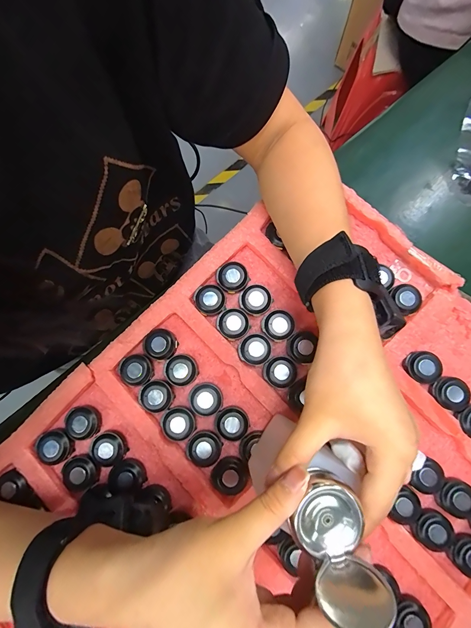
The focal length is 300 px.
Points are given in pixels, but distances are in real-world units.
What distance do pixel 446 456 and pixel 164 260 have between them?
34.6 centimetres

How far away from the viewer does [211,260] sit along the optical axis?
0.937 ft

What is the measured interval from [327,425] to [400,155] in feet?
1.057

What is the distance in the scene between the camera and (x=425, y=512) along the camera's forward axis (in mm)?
251

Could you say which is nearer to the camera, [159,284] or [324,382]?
[324,382]

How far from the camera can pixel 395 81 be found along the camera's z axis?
686 mm

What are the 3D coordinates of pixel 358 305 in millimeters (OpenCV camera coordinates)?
(75, -5, 180)

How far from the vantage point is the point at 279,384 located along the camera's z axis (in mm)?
267

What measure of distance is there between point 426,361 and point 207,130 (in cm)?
27.0

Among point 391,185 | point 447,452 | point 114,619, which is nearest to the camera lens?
point 114,619

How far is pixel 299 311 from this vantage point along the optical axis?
0.939ft

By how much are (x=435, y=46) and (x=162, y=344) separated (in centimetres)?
75.4

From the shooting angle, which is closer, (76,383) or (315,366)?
(315,366)

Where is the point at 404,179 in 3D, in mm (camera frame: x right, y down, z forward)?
(185, -146, 322)

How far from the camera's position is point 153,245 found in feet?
1.068

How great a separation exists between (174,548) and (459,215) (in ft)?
1.238

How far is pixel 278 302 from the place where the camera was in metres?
0.290

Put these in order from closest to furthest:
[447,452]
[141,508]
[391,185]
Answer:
[141,508]
[447,452]
[391,185]

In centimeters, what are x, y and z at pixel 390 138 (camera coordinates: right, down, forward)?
(17.6, -20.0, 33.7)

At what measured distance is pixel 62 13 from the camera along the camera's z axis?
132mm

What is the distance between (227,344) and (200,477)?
0.118 m

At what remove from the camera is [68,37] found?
0.138 m

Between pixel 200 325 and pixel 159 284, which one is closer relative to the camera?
pixel 200 325
